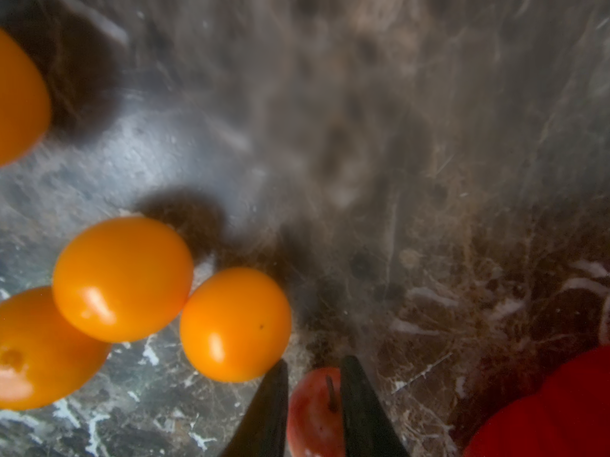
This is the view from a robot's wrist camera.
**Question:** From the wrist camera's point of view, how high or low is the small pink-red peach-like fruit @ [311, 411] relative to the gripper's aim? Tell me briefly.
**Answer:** Moving 0.7 centimeters down aligns it.

